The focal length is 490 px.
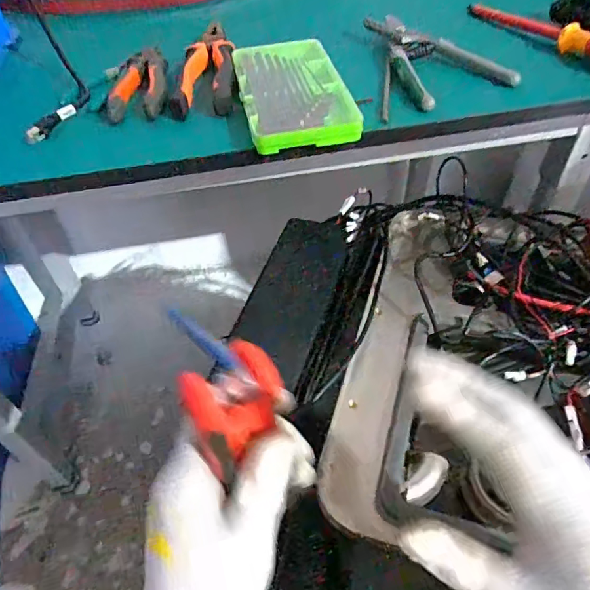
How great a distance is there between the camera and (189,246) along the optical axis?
1345mm

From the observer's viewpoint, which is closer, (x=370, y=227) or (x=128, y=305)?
(x=370, y=227)

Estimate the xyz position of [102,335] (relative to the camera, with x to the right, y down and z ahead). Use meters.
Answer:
(-0.524, 0.112, 1.338)

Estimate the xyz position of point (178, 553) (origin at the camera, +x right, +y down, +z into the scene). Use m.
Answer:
(-0.054, 0.120, 0.228)

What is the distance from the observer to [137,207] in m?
1.265

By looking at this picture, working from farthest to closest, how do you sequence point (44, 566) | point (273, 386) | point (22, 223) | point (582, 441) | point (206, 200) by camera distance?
point (206, 200), point (22, 223), point (44, 566), point (582, 441), point (273, 386)

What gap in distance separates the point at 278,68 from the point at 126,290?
38.31 inches

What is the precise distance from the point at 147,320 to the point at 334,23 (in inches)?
35.86

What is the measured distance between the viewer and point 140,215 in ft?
4.186

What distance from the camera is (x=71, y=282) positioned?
1199 millimetres

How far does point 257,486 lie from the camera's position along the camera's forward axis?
0.231 meters

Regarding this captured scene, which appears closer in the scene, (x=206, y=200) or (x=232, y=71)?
(x=232, y=71)

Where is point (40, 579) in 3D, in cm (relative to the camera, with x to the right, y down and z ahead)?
(-46.2, 51.8, 89.3)

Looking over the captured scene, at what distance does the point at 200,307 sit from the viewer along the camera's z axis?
4.639 feet

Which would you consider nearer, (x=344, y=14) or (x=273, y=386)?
(x=273, y=386)

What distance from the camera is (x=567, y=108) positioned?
0.544m

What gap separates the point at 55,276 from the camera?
116.4cm

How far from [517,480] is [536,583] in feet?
0.137

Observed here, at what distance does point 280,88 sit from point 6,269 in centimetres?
95.1

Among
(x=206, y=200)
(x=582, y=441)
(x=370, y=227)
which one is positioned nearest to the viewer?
(x=582, y=441)

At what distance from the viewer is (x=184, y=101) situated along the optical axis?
476 mm

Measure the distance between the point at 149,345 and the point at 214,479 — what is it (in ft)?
4.011

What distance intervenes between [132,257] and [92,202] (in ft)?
0.593
